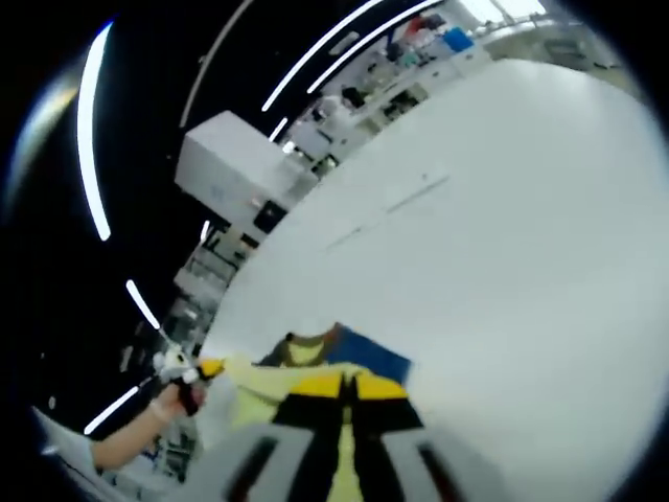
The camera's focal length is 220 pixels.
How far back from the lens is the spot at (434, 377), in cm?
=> 14.2 cm
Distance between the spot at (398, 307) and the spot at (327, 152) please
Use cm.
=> 232.0 cm
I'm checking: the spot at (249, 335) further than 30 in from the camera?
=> nope
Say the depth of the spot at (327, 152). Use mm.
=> 2115 mm
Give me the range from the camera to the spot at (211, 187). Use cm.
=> 257.4 cm
